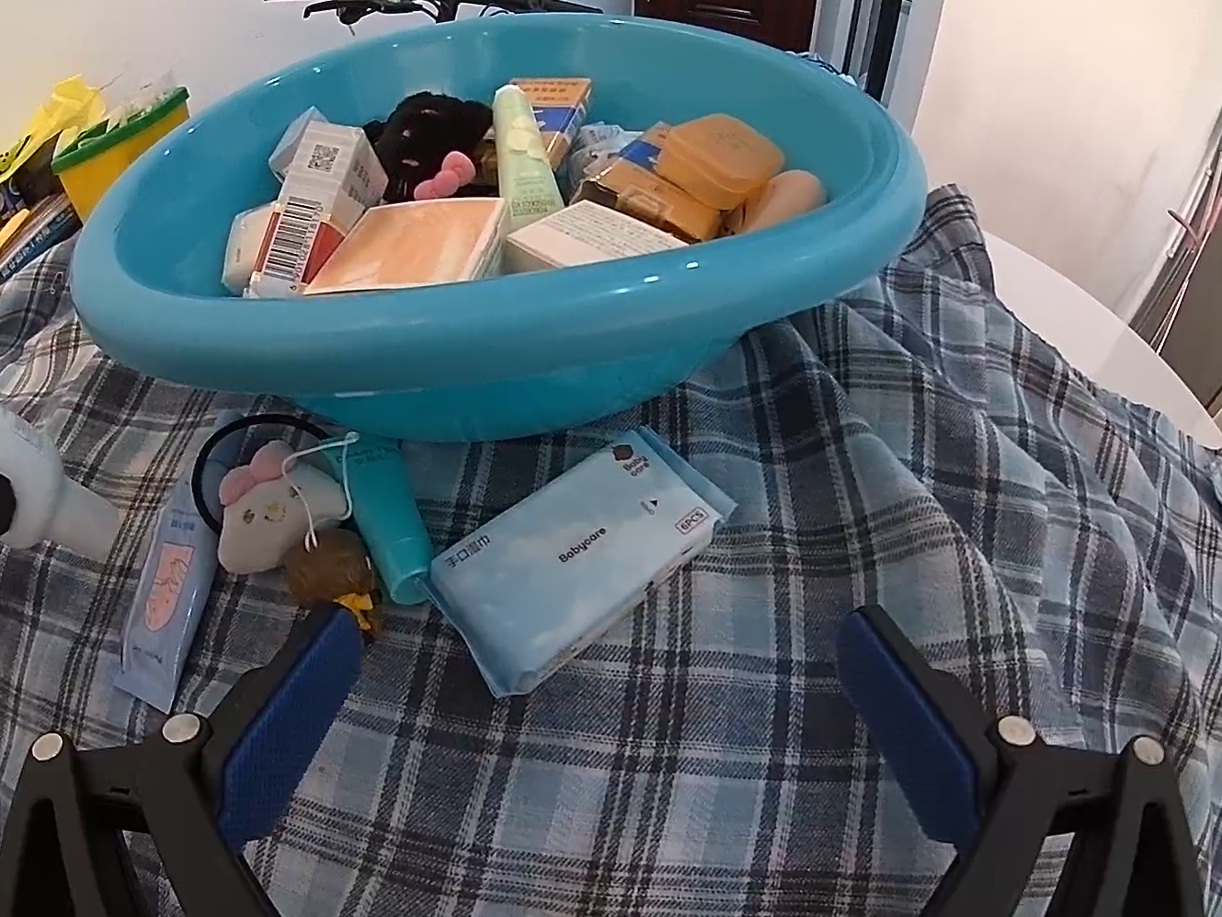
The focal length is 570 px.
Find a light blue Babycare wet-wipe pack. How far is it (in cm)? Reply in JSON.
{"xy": [553, 570], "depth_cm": 14.5}
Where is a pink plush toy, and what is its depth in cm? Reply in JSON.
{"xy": [457, 172], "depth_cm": 25.0}
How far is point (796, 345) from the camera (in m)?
0.20
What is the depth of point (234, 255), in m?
0.20
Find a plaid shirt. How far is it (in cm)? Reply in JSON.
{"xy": [677, 832], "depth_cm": 12.0}
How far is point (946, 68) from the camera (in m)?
0.90
